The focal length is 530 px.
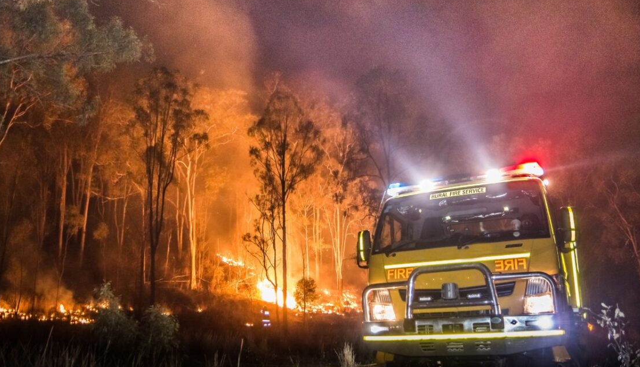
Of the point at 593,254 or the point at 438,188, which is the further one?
the point at 593,254

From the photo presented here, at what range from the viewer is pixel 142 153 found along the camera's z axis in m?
23.2

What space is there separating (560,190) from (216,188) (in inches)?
885

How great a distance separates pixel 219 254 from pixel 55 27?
1375 inches

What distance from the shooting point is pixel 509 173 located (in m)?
6.61

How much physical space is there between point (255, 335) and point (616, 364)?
10641 mm

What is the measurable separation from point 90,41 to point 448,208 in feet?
34.5

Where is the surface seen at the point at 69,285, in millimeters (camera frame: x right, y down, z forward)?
(-16942, 6929, 35091)

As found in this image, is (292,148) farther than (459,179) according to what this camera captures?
Yes

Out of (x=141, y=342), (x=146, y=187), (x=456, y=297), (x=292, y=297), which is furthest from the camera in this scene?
(x=292, y=297)

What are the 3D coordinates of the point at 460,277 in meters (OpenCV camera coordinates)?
(1.48, 0.99, 5.70)

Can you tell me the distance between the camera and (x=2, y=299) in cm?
3052

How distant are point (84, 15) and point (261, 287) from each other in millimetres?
29314

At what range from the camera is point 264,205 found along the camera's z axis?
67.5 feet

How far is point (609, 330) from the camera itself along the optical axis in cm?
601

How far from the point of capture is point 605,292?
3772 centimetres

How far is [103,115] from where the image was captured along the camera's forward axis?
3382 centimetres

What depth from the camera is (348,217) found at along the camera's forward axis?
44.3 metres

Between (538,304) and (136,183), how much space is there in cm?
3263

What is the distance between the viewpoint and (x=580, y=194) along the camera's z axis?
104 feet

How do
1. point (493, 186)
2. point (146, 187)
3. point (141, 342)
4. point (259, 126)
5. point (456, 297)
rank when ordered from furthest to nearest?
1. point (146, 187)
2. point (259, 126)
3. point (141, 342)
4. point (493, 186)
5. point (456, 297)

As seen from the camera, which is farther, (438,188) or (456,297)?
(438,188)

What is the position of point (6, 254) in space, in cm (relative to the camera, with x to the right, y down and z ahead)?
(-2130, 480, 3497)
